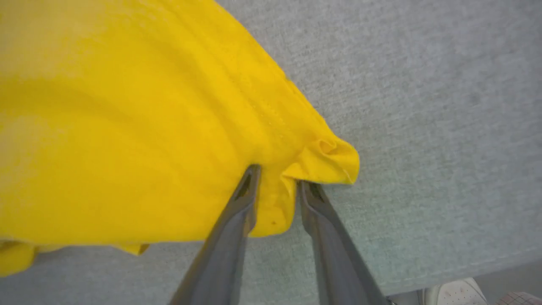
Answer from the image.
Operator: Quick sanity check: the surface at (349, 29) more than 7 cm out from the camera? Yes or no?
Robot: yes
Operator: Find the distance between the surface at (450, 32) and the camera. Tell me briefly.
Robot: Depth: 8.0 cm.
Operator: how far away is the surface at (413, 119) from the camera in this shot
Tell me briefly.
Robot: Looks like 8.7 cm.
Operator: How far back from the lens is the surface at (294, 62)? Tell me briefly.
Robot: About 9.4 cm from the camera.
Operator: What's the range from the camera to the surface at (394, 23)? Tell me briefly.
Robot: The surface at (394, 23) sits about 8.4 cm away.
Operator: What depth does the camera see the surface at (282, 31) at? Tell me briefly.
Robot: Approximately 9.3 cm.
